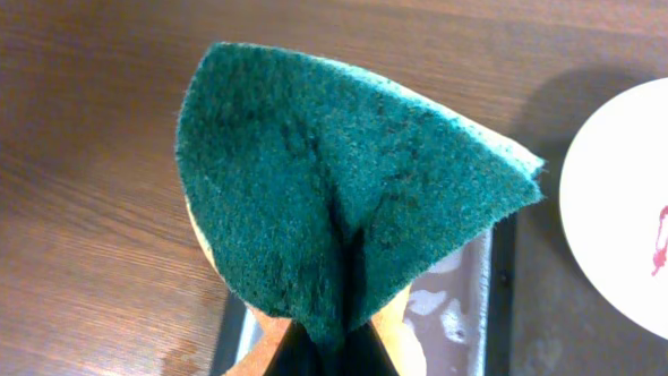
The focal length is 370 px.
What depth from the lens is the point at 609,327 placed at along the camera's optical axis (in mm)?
257

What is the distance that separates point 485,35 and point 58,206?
16.59 inches

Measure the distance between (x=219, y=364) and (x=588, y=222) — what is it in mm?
294

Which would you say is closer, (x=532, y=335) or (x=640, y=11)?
(x=532, y=335)

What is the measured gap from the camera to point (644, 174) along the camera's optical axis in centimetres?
27.3

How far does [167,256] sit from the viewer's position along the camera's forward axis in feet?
1.001

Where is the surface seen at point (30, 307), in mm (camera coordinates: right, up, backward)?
(-254, -100, -303)

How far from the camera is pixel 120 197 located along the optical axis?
12.81 inches

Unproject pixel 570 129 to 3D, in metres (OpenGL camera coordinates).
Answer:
(0.199, 0.049, -0.308)

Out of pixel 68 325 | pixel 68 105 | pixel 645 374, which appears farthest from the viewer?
pixel 68 105

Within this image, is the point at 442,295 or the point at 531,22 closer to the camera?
the point at 442,295

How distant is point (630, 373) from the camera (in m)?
0.248

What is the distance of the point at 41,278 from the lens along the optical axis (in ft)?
1.015

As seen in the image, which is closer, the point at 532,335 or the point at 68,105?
the point at 532,335

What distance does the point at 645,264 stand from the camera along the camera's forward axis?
0.861 ft

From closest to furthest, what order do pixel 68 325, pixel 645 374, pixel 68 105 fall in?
pixel 645 374 < pixel 68 325 < pixel 68 105

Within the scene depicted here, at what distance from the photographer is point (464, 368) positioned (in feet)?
0.838

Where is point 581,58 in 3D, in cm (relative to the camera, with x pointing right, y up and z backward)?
(22.2, 11.6, -32.8)

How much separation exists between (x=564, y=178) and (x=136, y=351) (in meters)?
0.349

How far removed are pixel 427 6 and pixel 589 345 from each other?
0.320 metres

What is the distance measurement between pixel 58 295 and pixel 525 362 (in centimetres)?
37.1

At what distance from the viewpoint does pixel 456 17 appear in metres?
0.352

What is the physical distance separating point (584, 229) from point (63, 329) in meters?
0.413
